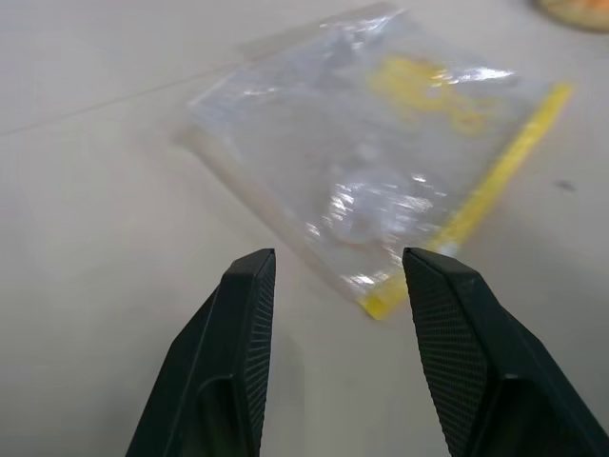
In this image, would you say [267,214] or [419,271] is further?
[267,214]

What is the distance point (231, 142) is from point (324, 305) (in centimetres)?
10.2

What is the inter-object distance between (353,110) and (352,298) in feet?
0.402

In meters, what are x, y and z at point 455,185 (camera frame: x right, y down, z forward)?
(0.081, -0.025, 0.202)

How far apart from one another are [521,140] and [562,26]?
202 millimetres

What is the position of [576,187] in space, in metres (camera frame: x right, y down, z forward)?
(0.156, -0.026, 0.213)

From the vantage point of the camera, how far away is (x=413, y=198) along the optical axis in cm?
19.2

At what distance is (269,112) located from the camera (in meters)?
0.215

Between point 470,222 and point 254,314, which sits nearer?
point 254,314

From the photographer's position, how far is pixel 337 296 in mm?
156

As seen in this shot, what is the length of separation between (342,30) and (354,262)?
0.651ft

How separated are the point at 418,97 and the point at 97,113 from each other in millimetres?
193

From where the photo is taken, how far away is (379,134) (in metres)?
0.217

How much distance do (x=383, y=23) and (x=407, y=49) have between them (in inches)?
1.41

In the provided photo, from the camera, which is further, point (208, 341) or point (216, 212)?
point (216, 212)

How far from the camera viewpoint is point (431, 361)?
80mm

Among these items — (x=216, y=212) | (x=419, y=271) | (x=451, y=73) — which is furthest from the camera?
(x=451, y=73)

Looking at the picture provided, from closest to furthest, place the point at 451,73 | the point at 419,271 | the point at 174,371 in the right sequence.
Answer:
1. the point at 174,371
2. the point at 419,271
3. the point at 451,73

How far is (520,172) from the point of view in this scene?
21.5 centimetres

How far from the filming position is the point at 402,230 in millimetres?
180

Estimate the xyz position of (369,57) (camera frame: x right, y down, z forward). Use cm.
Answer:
(4.6, -12.3, 26.3)

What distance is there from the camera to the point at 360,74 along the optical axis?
250mm

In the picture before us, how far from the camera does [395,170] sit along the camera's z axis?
0.660ft
